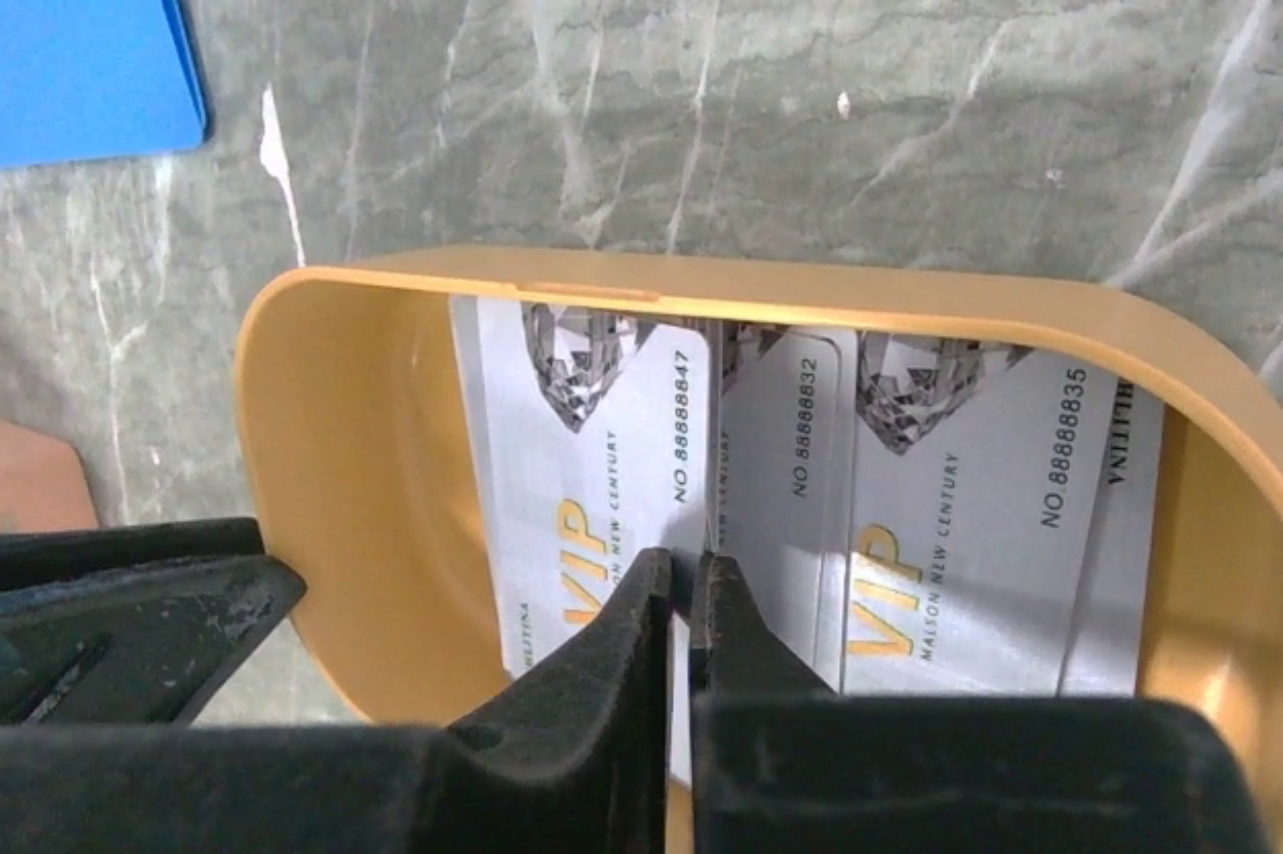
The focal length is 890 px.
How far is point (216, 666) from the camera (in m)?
0.18
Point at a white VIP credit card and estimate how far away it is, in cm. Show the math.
Position in the image: (982, 413)
Endpoints: (854, 512), (1088, 521)
Apparent span = sqrt((1088 - 854)^2 + (521 - 512)^2) = 234 px
Physical span: about 3.7 cm
Depth = focal length * physical span / apparent span = 890 * 3.7 / 234 = 14.1 cm
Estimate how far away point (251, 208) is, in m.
0.23
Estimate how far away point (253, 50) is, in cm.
20.7
